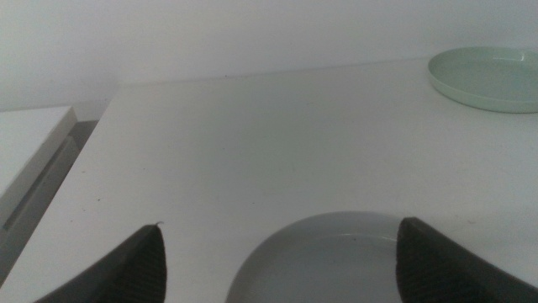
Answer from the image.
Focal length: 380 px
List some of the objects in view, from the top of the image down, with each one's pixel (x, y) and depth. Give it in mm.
light green plate: [497, 79], 526 mm
gray plate: [341, 257], 297 mm

